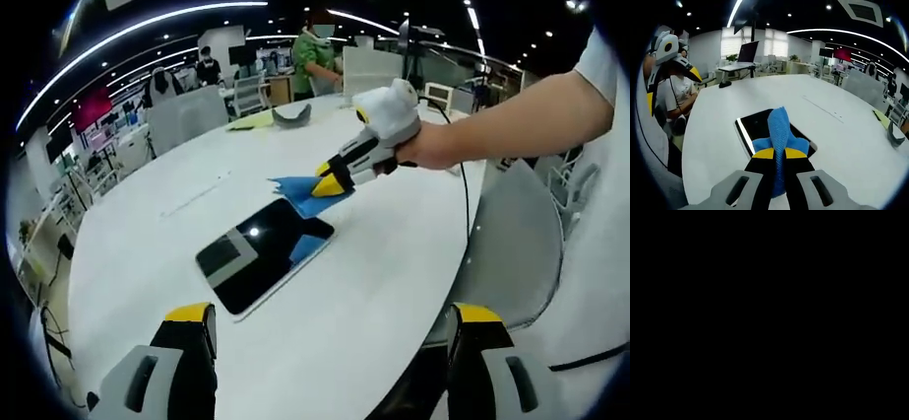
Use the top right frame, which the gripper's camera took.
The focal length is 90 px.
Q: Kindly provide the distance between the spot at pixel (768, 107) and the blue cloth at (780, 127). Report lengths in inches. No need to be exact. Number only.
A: 10
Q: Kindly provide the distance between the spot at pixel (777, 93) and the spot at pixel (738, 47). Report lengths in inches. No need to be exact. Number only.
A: 180
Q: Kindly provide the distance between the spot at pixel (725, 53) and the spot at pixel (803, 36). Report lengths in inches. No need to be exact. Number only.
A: 193
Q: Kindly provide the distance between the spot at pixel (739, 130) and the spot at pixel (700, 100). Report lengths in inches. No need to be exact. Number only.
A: 15
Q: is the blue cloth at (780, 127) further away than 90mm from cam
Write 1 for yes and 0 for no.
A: 1
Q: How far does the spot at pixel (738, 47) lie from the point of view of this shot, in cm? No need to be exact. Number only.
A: 357
